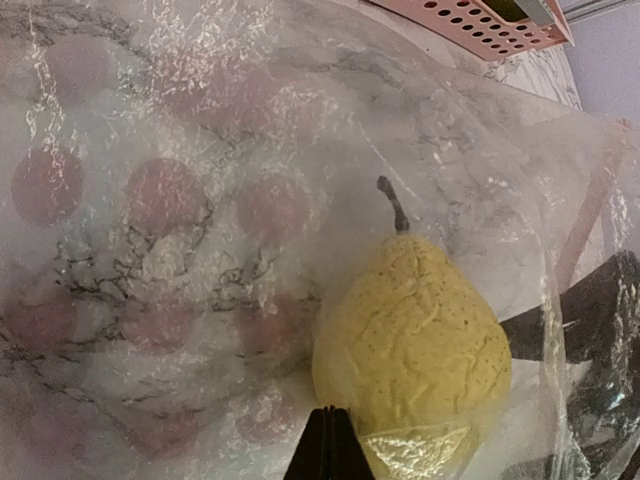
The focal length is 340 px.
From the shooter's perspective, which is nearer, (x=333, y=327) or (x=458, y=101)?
(x=333, y=327)

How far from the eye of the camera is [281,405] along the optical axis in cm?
12.3

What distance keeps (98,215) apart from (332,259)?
0.092 meters

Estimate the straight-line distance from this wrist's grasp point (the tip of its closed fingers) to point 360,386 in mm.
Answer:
16

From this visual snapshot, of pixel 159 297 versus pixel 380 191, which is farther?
pixel 380 191

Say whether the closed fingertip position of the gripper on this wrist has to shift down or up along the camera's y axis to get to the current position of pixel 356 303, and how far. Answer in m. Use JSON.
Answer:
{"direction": "up", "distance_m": 0.035}

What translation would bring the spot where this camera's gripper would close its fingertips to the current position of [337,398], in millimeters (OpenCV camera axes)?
(2, -7, 2)

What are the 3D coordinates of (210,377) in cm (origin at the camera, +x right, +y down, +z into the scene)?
(-4.1, 4.6, 10.8)

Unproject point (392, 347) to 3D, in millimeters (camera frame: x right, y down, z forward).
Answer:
(19, 29, 95)

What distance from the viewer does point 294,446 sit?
0.124m

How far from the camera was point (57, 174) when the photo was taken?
0.273 feet

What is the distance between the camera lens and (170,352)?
10.2 cm

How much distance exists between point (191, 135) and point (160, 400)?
0.306 ft

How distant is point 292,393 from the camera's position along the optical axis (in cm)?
12.6

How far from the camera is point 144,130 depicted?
0.100 m

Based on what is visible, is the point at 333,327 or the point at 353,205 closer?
the point at 333,327

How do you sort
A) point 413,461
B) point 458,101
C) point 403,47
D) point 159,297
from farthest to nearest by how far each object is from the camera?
point 458,101 → point 403,47 → point 159,297 → point 413,461

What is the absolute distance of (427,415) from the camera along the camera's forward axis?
8.2 centimetres

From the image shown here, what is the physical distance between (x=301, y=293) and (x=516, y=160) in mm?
237

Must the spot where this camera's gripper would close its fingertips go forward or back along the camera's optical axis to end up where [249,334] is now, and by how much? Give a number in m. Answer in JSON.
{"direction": "forward", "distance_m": 0.025}

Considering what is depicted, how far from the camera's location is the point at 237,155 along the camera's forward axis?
0.120 metres

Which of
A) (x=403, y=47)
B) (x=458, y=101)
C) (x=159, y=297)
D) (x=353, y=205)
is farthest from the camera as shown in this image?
(x=458, y=101)

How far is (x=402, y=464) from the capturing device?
0.258 ft

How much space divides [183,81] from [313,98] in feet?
0.190

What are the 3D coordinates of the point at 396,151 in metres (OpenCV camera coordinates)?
(0.036, -0.049, 0.168)

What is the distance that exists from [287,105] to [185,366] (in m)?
0.109

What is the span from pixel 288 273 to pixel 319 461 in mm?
76
